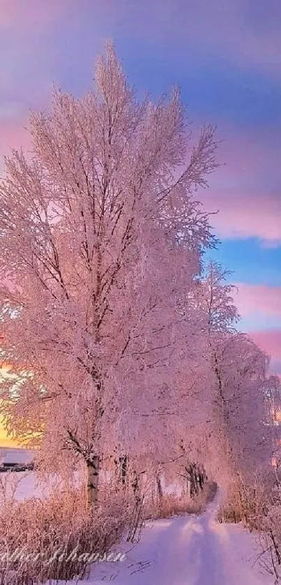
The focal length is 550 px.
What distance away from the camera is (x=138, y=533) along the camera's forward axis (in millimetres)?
10344

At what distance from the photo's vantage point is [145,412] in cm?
927

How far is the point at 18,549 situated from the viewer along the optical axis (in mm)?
6207

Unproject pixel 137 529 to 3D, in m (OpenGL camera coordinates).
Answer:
(-0.06, -4.68, -10.88)

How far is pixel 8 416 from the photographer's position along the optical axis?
934 centimetres

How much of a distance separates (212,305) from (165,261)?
1295 centimetres

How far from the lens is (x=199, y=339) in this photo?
385 inches

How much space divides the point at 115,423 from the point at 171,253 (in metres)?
3.26

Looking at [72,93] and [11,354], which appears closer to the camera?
[11,354]

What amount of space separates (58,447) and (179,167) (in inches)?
221

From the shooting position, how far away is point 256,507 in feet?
35.6

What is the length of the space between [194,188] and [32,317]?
13.2 feet

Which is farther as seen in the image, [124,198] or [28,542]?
[124,198]

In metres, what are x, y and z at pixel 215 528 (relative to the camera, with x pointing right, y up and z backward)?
(1.99, -6.23, -14.52)

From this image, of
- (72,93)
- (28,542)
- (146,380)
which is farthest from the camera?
(72,93)

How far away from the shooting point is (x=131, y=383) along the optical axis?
29.7ft

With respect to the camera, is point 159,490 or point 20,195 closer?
point 20,195

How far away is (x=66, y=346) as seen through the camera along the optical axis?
9383 mm

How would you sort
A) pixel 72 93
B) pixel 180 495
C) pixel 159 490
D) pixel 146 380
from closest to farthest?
pixel 146 380
pixel 72 93
pixel 159 490
pixel 180 495

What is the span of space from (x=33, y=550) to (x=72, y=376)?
133 inches

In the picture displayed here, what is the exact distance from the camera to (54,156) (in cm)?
1011

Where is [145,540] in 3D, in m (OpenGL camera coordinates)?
(0.09, -4.59, -10.20)

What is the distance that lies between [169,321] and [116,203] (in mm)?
2530
